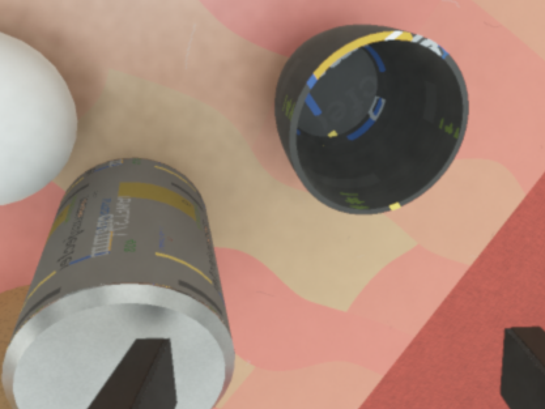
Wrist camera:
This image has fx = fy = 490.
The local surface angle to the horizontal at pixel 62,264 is 90 degrees.
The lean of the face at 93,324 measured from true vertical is 90 degrees.
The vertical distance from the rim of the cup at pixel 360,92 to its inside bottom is 62 millimeters.
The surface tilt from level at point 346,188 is 87 degrees.
